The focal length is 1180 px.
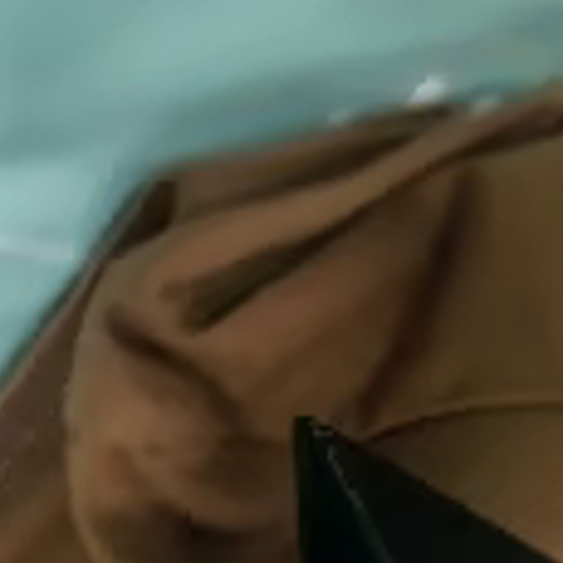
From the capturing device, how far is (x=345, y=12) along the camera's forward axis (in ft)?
0.750

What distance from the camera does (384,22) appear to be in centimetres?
23.6

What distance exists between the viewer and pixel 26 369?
22.7cm

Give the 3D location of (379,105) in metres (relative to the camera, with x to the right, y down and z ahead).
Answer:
(0.020, -0.037, 0.249)

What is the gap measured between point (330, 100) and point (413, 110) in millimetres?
24

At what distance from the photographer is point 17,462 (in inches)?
9.49

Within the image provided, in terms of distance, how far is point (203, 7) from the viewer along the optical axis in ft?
0.682

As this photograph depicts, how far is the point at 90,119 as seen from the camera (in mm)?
205

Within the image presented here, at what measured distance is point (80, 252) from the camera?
0.222 metres

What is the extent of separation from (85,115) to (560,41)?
120mm

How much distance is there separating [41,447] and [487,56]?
12.7cm

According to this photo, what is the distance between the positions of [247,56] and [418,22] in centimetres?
4.1

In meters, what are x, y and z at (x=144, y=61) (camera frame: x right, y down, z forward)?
(-0.024, -0.039, 0.206)

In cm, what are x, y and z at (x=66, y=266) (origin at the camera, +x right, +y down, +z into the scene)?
(-4.1, -0.3, 22.2)

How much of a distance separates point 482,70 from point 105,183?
93 mm

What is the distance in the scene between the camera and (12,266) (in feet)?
0.701

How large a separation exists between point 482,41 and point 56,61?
10.2 cm

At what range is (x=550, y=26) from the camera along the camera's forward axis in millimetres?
266
